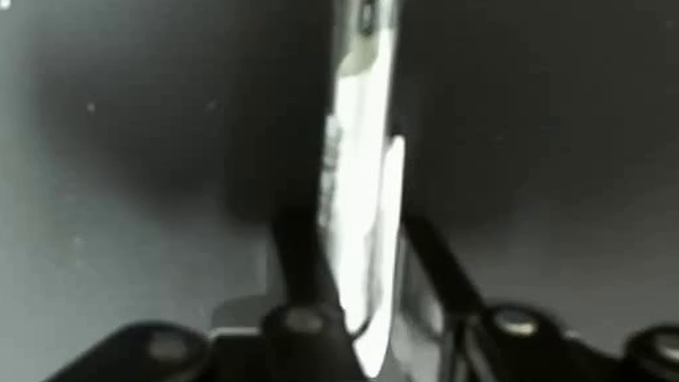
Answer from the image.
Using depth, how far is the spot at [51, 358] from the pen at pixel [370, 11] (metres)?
Just about 0.09m.
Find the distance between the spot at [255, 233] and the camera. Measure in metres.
About 0.17m from the camera.
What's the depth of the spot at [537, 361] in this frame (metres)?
It's about 0.12m away.
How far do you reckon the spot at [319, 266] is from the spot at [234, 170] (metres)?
That's roughly 0.03m.
